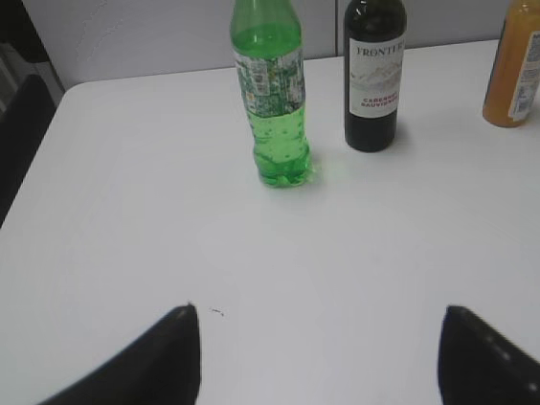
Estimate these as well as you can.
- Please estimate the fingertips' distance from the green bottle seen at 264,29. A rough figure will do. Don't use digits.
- Three hundred twenty-four millimetres.
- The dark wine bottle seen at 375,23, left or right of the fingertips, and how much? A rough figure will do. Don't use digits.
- Right by fifty-five millimetres.
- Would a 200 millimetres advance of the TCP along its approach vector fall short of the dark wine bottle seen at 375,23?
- Yes.
